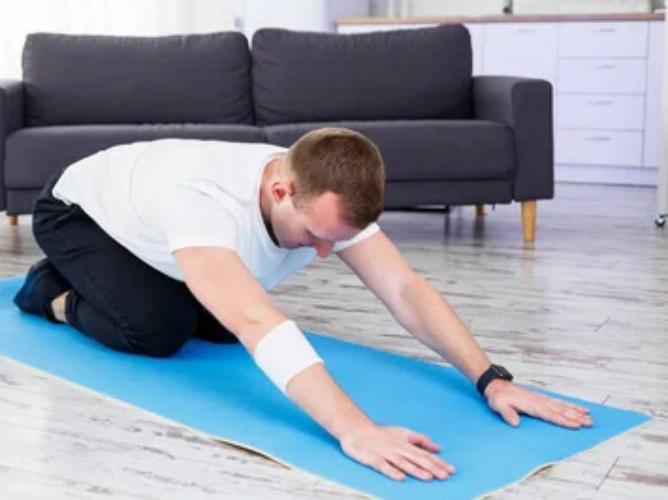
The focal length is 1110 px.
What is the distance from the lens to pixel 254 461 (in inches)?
70.6

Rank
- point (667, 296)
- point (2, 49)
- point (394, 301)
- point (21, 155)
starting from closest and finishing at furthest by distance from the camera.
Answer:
point (394, 301) < point (667, 296) < point (21, 155) < point (2, 49)

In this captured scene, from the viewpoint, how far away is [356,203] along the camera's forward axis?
169cm

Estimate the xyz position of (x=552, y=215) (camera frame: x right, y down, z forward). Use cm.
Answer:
(92, -15, 471)

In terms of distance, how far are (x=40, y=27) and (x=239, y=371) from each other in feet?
12.7

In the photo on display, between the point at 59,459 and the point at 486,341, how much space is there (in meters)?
1.13

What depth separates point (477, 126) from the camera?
153 inches

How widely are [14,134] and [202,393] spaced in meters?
1.91

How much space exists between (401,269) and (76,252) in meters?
0.76

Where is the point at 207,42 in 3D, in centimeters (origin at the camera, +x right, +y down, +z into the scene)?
(-49, -81, 431)

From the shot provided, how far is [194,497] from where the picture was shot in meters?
1.65

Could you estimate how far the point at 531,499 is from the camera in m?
1.65

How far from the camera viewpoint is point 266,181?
6.26ft

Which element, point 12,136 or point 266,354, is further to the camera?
point 12,136

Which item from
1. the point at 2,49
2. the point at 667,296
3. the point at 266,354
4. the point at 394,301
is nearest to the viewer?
the point at 266,354

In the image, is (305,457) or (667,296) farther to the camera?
(667,296)

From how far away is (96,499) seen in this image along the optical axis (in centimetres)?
164

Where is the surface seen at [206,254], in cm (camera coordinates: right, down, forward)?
(-21, 1, 179)

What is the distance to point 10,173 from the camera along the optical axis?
369 centimetres

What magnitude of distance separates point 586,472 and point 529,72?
4.31 meters

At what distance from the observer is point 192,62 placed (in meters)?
4.26

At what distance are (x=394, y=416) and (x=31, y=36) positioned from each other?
2.80 m
